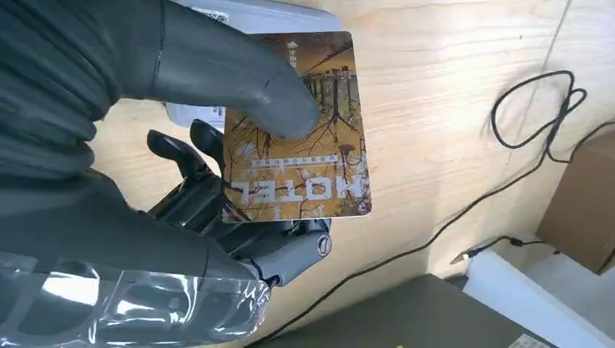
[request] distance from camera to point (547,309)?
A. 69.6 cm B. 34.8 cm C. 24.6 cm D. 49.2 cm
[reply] D
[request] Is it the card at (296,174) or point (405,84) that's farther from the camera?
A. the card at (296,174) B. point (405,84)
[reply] B
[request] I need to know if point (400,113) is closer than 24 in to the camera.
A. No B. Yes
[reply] B
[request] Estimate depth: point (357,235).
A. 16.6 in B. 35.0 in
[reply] A
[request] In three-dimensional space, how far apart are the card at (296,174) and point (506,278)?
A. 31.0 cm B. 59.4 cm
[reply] B
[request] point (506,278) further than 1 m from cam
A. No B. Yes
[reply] A
